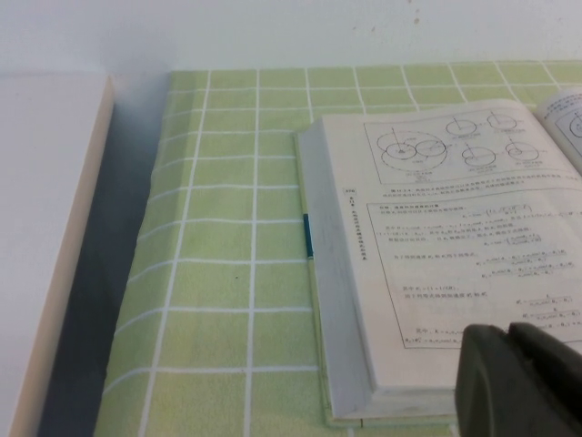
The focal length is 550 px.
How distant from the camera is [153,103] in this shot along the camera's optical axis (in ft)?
1.912

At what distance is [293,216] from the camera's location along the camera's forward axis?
378 mm

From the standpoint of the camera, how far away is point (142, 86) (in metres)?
0.570

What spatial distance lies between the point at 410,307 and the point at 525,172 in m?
0.154

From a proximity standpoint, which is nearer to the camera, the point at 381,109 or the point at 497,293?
the point at 497,293

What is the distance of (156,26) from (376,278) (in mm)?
360

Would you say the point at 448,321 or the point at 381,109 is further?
the point at 381,109

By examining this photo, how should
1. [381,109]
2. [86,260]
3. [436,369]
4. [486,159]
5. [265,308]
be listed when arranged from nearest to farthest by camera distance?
[436,369], [265,308], [486,159], [381,109], [86,260]

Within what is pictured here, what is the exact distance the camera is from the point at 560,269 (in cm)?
30.3

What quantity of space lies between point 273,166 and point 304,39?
0.187m

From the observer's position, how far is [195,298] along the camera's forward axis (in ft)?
1.049

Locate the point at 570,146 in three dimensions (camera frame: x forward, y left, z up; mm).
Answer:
(412, -211, 60)

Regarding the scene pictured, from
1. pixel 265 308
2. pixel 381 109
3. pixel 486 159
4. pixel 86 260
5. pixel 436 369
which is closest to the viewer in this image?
pixel 436 369

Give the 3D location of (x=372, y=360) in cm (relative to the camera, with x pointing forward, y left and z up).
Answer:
(25.8, -4.0, -6.3)

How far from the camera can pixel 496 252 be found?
317 mm

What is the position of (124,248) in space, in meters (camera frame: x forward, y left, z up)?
(0.694, 0.205, -0.028)

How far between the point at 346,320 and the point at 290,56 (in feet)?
1.149

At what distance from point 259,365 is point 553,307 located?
15.3cm

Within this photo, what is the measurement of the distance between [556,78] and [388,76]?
164mm

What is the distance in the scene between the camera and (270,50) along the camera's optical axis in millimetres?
554

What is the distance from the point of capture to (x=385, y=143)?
0.417 metres

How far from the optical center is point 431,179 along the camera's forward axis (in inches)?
14.84
